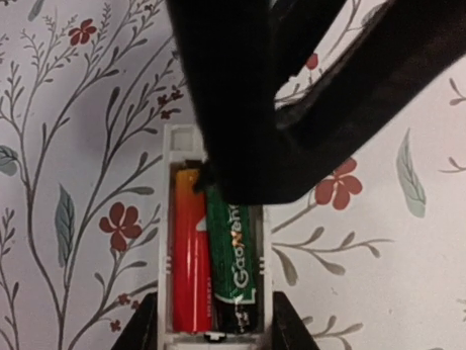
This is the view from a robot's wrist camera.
How far do the arm's fingertips sit from the dark green battery seen at (233, 254)?
A: 7.4cm B: 2.6cm C: 4.4cm D: 1.6cm
B
Say how the jaws should travel, in their own frame, to arrive at the red battery seen at (192, 278).
A: 0.5cm left, 2.1cm up, 0.6cm back B: 0.5cm left, 2.1cm down, 0.6cm back
A
